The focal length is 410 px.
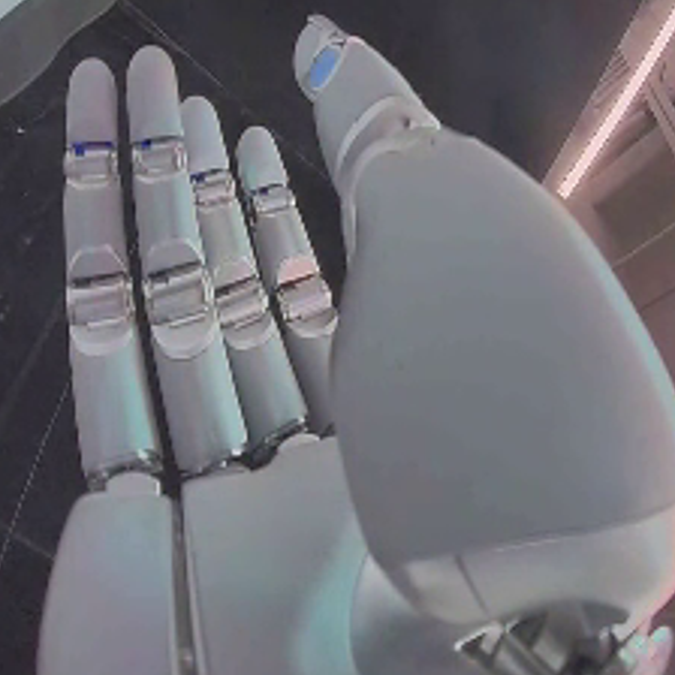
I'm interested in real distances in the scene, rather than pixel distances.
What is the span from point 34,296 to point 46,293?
2.5 centimetres

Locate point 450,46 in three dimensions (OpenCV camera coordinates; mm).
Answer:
(322, -662, 1002)

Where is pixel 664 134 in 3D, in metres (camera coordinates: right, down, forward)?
(2.089, -0.913, 1.897)

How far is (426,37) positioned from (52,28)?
100.6 centimetres

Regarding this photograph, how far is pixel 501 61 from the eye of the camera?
103.6 centimetres

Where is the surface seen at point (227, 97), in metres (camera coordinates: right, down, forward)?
(-0.229, -0.366, 0.731)

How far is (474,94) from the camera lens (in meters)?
1.09

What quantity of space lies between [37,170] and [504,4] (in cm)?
124.9

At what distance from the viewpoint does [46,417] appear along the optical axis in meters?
0.66

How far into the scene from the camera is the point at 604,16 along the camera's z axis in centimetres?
95.1

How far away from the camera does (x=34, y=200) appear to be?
66.4 cm

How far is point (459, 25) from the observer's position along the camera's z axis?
0.97 meters

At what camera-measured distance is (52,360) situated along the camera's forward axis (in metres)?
0.68

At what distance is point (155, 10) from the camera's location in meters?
0.64

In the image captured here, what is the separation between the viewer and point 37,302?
25.97 inches
